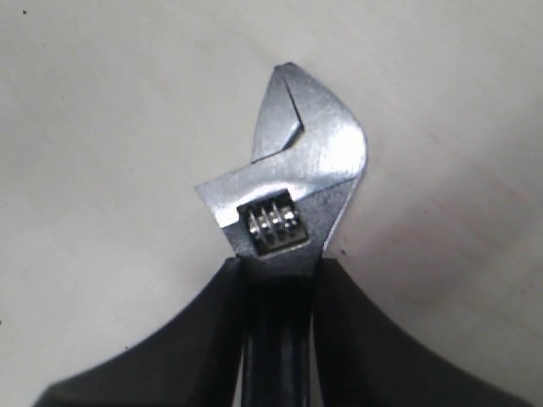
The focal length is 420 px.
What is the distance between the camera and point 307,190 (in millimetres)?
119

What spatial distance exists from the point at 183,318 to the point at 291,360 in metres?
0.045

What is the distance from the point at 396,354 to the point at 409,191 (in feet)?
0.193

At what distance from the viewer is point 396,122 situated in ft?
0.395

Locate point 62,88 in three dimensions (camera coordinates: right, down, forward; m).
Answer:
(-0.070, -0.033, 0.141)

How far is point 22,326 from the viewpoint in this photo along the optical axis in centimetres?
14.7

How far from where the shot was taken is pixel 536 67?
113 millimetres

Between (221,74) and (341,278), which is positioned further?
(221,74)

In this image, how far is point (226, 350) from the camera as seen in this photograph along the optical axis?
83 millimetres

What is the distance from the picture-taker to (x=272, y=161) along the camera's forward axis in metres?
0.122

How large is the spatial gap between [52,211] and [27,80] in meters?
0.045

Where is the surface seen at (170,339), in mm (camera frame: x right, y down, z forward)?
(-18, 27, 73)

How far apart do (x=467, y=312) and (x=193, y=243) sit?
8.3 centimetres

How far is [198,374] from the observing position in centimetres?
6.1

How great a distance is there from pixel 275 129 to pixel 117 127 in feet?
0.175

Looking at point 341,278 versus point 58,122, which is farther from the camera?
point 58,122

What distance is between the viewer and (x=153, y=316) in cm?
13.6

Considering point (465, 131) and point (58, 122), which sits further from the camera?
point (58, 122)

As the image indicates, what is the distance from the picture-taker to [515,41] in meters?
0.114

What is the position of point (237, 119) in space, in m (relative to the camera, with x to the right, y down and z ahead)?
(-0.010, -0.021, 0.129)

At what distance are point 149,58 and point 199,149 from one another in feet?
0.111
